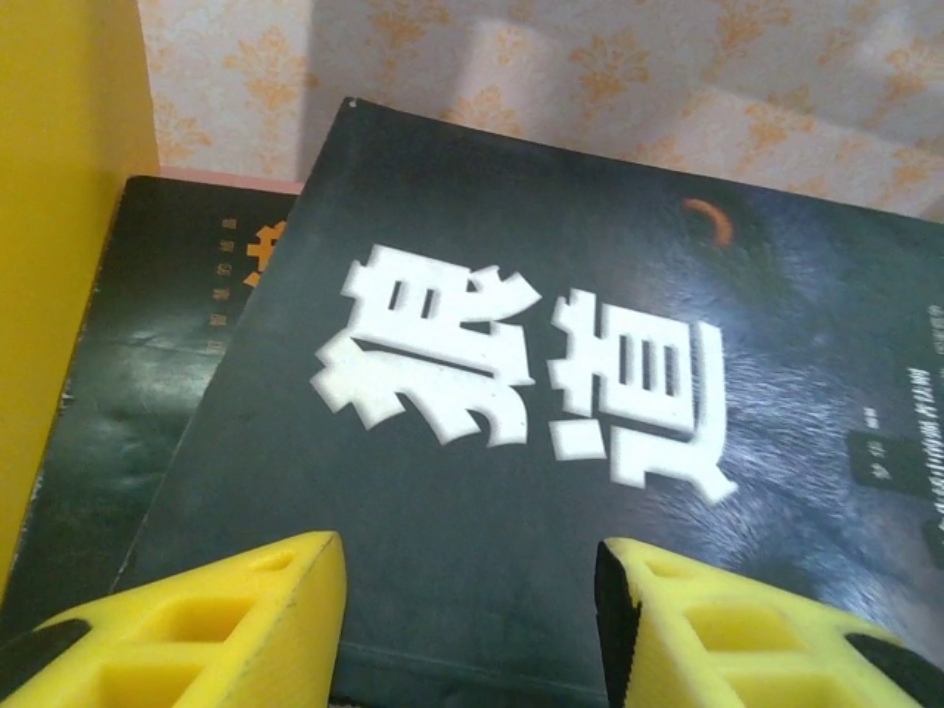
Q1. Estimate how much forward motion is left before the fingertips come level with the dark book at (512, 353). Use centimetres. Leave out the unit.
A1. 5.9

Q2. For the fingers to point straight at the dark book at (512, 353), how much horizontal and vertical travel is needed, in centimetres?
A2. right by 1.0, up by 1.1

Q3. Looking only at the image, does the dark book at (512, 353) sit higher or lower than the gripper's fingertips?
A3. higher

